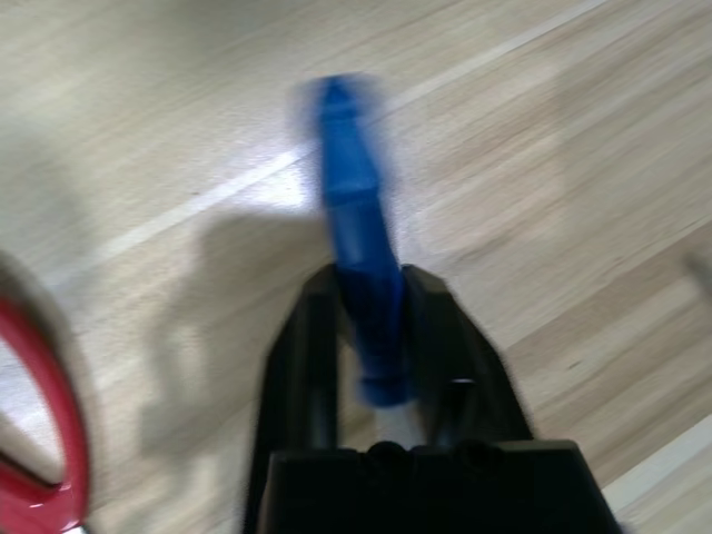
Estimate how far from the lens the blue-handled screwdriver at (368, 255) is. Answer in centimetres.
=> 11.8 cm.
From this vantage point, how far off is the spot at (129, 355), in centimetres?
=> 14.0 cm.
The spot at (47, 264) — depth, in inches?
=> 5.2 in.
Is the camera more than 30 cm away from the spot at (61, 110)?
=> No.
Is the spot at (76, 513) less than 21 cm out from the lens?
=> Yes.
